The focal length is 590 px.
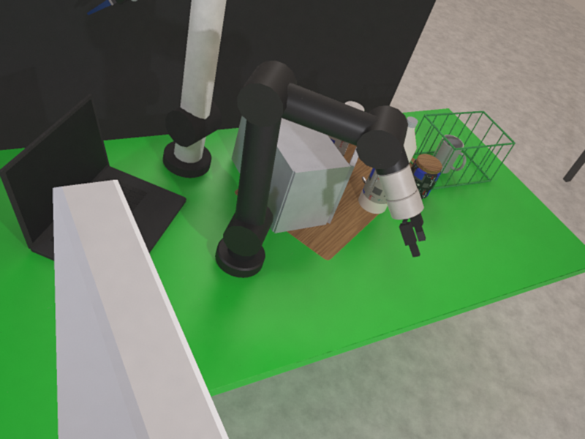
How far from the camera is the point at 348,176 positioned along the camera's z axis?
1553 millimetres

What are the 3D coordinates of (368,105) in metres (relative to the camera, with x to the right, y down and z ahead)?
(0.333, -0.495, 2.584)

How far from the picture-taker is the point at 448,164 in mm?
1977

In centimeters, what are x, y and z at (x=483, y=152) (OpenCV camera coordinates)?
(69.7, -24.4, 216.5)

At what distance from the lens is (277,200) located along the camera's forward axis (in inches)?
60.72

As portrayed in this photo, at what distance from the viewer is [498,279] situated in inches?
66.72

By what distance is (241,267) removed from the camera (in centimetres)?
143.0

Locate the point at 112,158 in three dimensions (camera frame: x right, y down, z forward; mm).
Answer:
(-496, -168, 1633)

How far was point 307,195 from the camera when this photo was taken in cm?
153.4

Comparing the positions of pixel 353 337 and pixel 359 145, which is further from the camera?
pixel 353 337

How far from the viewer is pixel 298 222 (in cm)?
160.2

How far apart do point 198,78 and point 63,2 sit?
1.692ft

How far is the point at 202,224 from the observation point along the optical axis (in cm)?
154.5

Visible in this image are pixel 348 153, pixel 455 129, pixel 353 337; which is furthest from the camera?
pixel 455 129

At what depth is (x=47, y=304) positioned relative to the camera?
126.3 centimetres

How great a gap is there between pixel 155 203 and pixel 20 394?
58.2 cm

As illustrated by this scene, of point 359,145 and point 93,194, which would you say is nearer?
point 93,194

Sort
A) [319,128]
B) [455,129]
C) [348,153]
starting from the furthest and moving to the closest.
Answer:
1. [455,129]
2. [348,153]
3. [319,128]

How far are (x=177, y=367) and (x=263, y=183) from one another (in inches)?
40.14

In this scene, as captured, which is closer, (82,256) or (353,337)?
(82,256)

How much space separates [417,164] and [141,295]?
158.8 cm

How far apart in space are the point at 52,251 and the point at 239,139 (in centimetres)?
60.6

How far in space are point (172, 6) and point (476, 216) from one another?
3.768 ft
